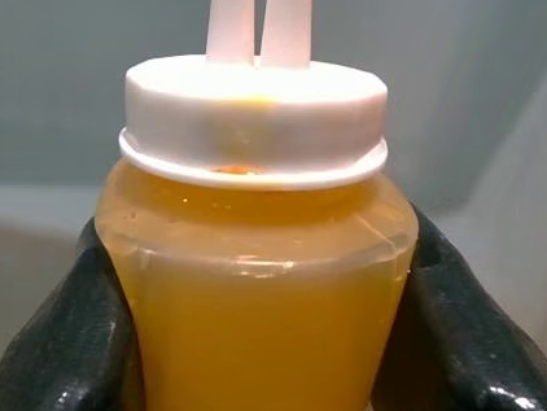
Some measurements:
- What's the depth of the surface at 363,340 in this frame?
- Approx. 6.7 cm.
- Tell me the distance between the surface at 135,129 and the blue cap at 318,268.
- Blue cap not found.
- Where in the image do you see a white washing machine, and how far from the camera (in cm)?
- Not visible.
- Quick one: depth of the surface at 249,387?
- Approx. 6.4 cm.
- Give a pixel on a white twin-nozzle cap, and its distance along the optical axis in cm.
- 254,112, 5.7 cm
